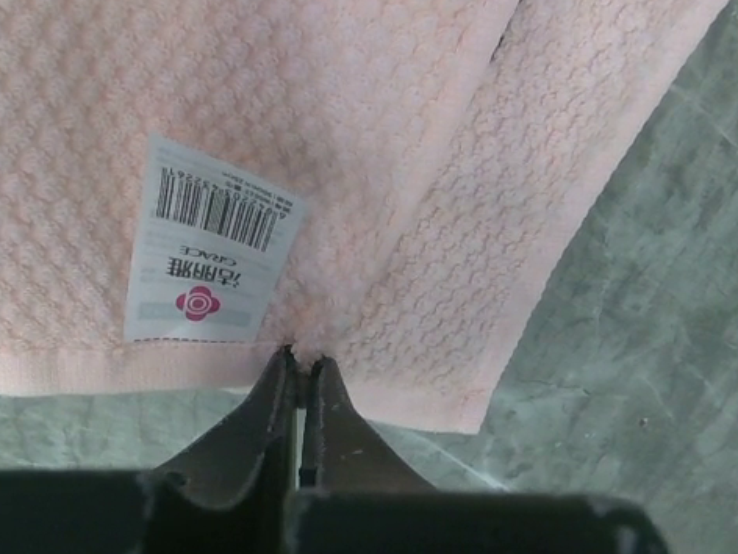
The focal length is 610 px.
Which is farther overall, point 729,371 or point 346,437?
point 729,371

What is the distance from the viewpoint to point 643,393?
7.02 inches

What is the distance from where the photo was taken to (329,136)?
0.417 feet

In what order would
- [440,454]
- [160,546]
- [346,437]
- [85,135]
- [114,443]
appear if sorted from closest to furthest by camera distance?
[160,546]
[346,437]
[85,135]
[114,443]
[440,454]

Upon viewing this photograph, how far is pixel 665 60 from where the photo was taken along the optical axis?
5.05 inches

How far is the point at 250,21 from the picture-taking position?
0.114 meters

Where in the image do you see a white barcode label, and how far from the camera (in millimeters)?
(208, 241), 131 millimeters

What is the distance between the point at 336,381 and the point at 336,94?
57mm

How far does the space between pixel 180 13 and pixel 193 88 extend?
13mm

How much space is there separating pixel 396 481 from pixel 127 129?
85 millimetres

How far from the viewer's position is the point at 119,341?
13.7 cm

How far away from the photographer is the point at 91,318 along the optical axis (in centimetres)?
13.2

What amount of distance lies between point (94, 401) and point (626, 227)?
137 millimetres

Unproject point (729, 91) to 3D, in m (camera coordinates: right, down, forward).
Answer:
(0.077, -0.040, 0.136)

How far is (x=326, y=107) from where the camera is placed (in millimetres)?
124

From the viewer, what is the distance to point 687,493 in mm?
206

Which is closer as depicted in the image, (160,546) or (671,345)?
(160,546)

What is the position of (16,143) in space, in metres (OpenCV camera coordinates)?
(-0.066, -0.025, 0.111)
